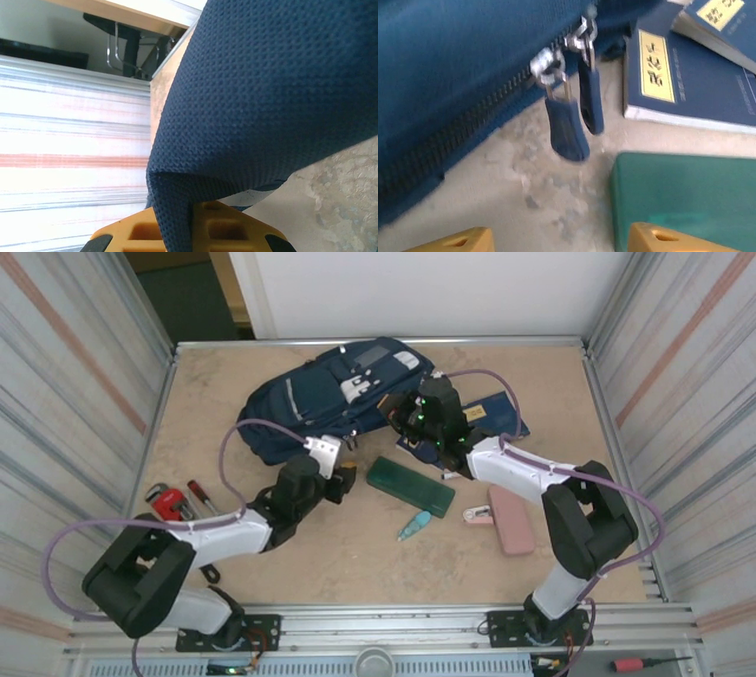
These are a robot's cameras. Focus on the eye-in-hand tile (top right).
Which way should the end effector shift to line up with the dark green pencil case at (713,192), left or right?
Horizontally, the dark green pencil case at (713,192) is offset from the gripper to the right.
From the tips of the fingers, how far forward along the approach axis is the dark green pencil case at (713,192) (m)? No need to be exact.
The gripper's remaining advance to be level with the dark green pencil case at (713,192) is 0.09 metres.
